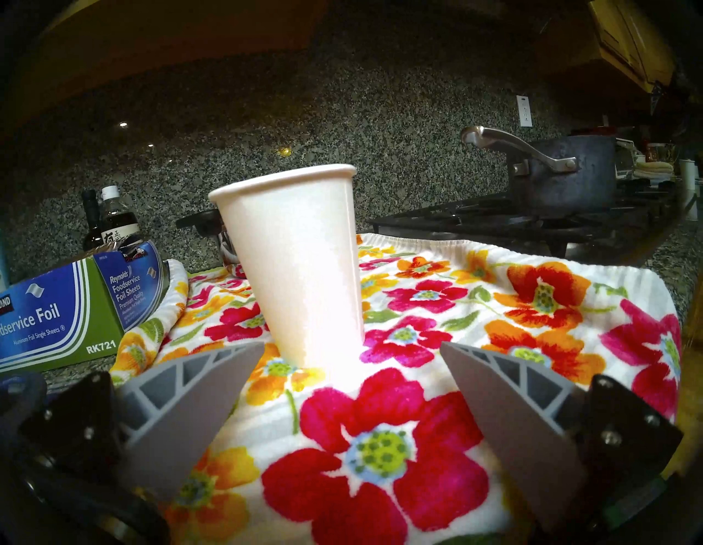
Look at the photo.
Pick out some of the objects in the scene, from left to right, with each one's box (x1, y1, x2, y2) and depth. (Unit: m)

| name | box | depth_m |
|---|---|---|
| dark glass bottle | [82, 189, 103, 251] | 0.419 |
| bottle with white cap | [101, 185, 141, 243] | 0.404 |
| floral towel | [154, 234, 680, 544] | 0.092 |
| white paper cup | [209, 164, 364, 369] | 0.124 |
| dark metal saucepan | [461, 126, 616, 216] | 0.278 |
| white wall outlet | [517, 95, 533, 127] | 0.842 |

